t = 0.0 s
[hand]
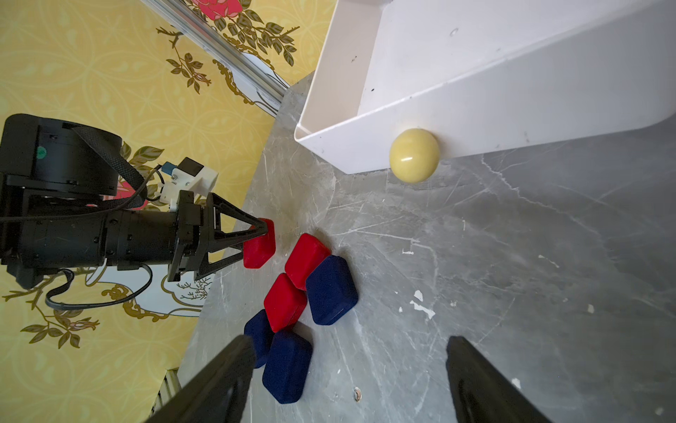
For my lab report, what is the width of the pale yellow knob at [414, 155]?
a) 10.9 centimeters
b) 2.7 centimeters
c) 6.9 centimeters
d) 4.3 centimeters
b)
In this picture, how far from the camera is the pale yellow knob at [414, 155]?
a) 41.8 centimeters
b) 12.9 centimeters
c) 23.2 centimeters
b)
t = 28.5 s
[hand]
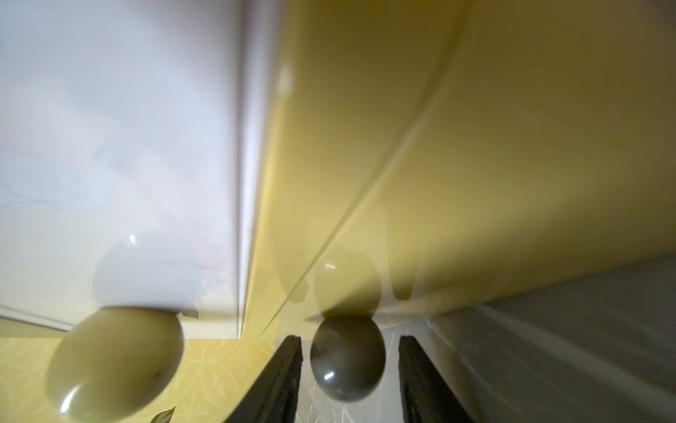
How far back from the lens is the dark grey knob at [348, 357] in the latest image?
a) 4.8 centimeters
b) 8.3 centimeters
b)
